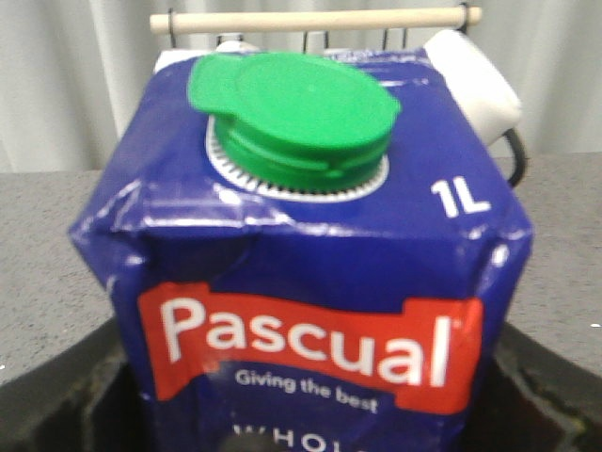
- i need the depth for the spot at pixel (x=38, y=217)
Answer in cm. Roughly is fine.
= 44
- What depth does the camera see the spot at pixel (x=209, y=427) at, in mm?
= 78
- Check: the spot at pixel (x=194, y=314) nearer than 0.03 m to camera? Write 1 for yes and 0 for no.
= 0
